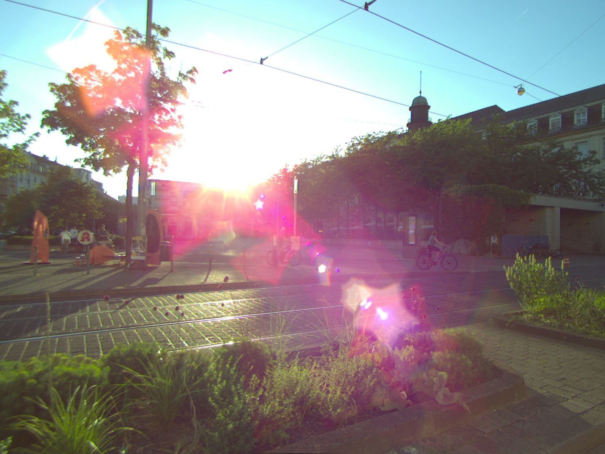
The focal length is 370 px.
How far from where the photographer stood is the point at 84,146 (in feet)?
53.3

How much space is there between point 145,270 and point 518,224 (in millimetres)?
31794

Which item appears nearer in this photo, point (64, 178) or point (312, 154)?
point (64, 178)

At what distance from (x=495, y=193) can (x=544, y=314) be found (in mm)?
23623

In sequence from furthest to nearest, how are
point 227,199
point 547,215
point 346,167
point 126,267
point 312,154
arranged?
1. point 227,199
2. point 312,154
3. point 346,167
4. point 547,215
5. point 126,267

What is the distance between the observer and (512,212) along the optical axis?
3353cm

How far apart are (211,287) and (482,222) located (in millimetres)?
23077

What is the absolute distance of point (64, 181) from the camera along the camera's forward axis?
28224mm

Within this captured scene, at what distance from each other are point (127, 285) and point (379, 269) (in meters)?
9.76

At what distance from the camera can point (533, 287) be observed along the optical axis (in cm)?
638

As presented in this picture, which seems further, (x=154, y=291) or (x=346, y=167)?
(x=346, y=167)

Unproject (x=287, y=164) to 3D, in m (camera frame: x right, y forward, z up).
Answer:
(-2.25, 54.27, 8.67)

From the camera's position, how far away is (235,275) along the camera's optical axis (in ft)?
41.5

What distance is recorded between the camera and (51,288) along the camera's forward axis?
836 cm

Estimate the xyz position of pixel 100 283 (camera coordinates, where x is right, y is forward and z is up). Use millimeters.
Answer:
(-5597, 10192, -1516)

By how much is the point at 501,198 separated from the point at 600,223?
55.8 ft

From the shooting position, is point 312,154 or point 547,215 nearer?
point 547,215

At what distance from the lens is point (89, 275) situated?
1156 cm

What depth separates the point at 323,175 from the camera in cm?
4639

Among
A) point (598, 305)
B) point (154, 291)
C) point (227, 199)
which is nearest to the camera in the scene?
point (598, 305)

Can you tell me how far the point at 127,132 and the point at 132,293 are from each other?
322 inches

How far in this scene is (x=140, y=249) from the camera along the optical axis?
13.9 m

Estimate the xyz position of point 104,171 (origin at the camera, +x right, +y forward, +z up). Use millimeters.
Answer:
(-8487, 15848, 2294)
